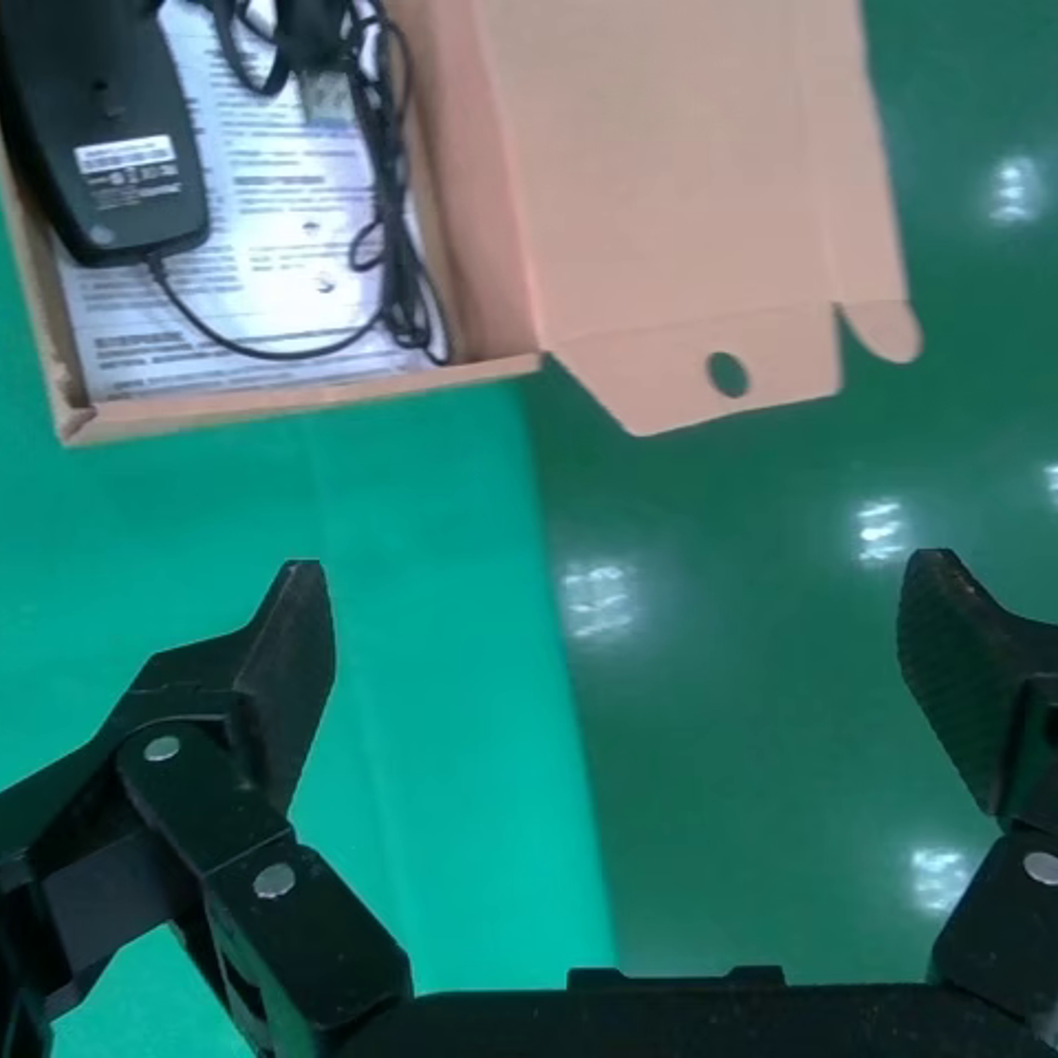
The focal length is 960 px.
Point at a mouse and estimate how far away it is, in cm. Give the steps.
Position in the image: (78, 56)
Endpoints: (8, 145), (187, 98)
Size in pixels = √((187 - 8)² + (145 - 98)²) = 185 px
Real size ≈ 6.3 cm
Distance from the camera = focal length · real size / size in pixels = 960 · 6.3 / 185 = 32.7 cm
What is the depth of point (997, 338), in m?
0.57
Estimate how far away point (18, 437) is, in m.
0.33
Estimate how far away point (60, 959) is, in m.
0.10
